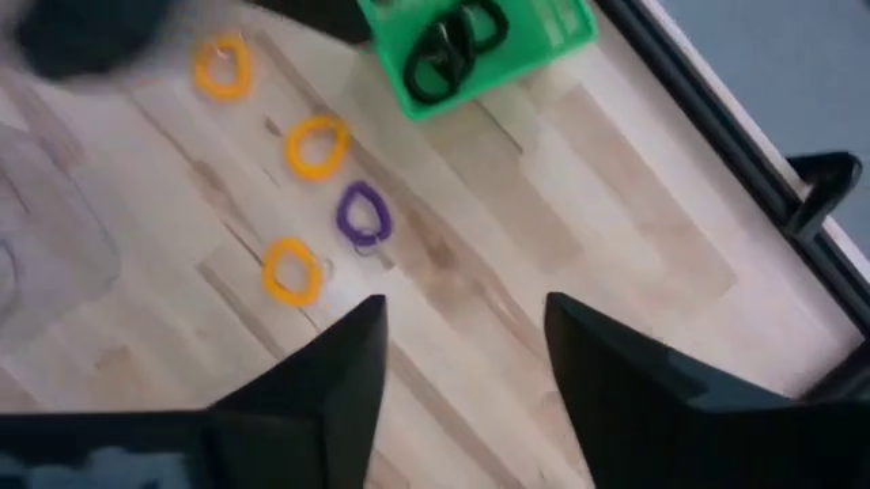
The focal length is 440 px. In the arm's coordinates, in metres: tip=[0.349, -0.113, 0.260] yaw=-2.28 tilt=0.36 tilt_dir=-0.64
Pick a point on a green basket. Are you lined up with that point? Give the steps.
Green basket: at (551, 22)
Where the gripper would land: (454, 262)
Error right in the picture: about 0.078 m
Error up in the picture: about 0.196 m
Picture right, in the arm's axes = (cos(yaw), sin(yaw)) = (cos(-2.28), sin(-2.28)) = (-0.651, -0.759)
Picture up, in the arm's axes = (-sin(yaw), cos(yaw)) = (0.759, -0.651)
Move = error right * picture right + error up * picture up = 0.078 * (-0.651, -0.759) + 0.196 * (0.759, -0.651) = (0.098, -0.187) m
Goal = tip + move = (0.349, -0.113) + (0.098, -0.187) = (0.447, -0.300) m
Distance to move = sqrt(0.098^2 + (-0.187)^2) = 0.211 m
Lined up (within 0.02 m)? 0.211 >= 0.02, so no
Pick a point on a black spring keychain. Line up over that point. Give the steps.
Black spring keychain: at (449, 48)
Where the gripper would land: (454, 262)
Error right in the picture: about -0.005 m
Error up in the picture: about 0.172 m
Picture right, in the arm's axes = (cos(yaw), sin(yaw)) = (cos(-2.28), sin(-2.28)) = (-0.651, -0.759)
Picture up, in the arm's axes = (-sin(yaw), cos(yaw)) = (0.759, -0.651)
Move = error right * picture right + error up * picture up = -0.005 * (-0.651, -0.759) + 0.172 * (0.759, -0.651) = (0.134, -0.108) m
Goal = tip + move = (0.349, -0.113) + (0.134, -0.108) = (0.483, -0.221) m
Distance to move = sqrt(0.134^2 + (-0.108)^2) = 0.172 m
Lined up before moving (within 0.02 m)? 0.172 >= 0.02, so no
